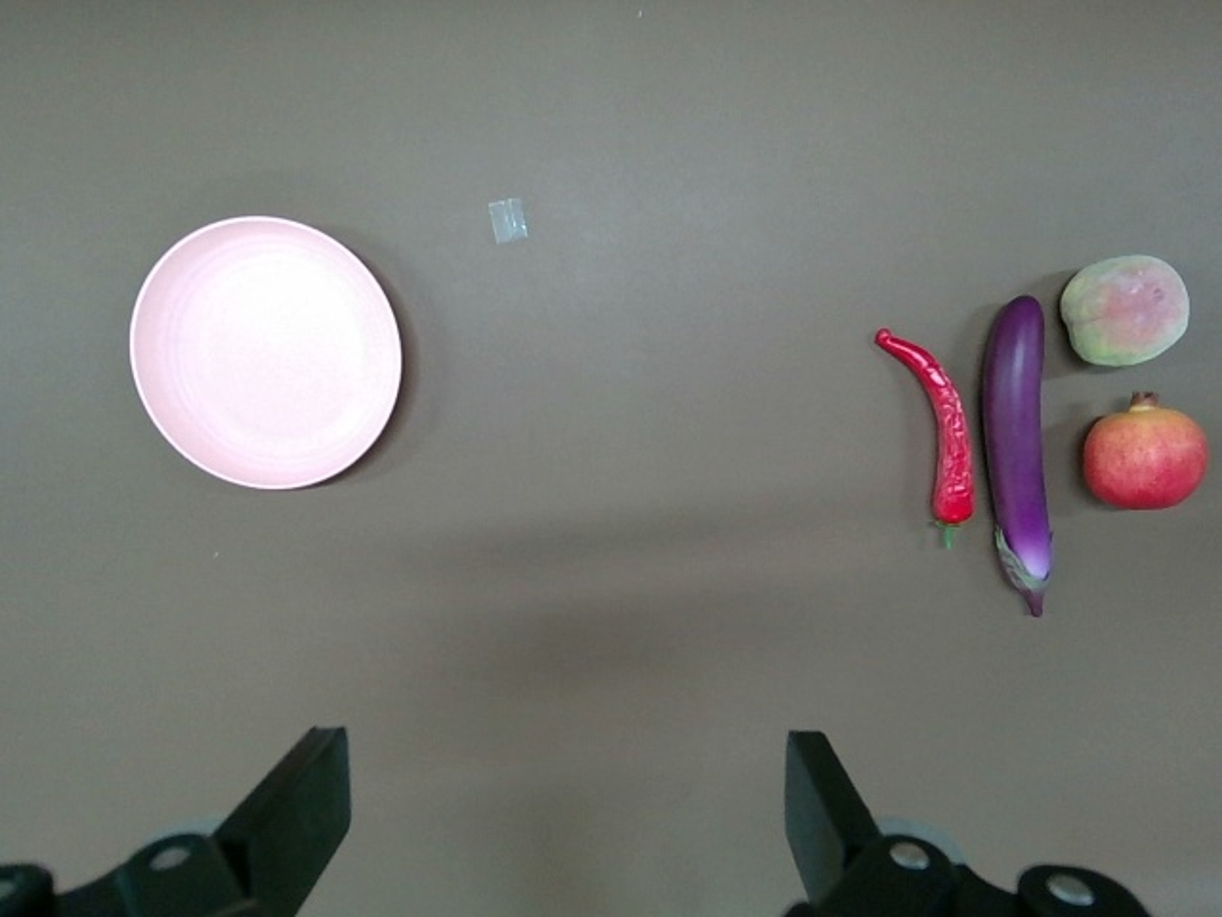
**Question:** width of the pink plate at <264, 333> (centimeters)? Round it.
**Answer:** Around 20 centimeters.

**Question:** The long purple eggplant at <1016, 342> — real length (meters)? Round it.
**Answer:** Around 0.22 meters.

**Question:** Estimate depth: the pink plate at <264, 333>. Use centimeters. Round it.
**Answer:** Around 56 centimeters.

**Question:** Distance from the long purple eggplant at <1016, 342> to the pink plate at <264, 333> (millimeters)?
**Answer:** Around 559 millimeters.

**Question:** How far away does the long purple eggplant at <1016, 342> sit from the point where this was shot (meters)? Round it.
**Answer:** Around 0.54 meters.

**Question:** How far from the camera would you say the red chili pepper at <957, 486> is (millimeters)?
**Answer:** Around 561 millimeters.

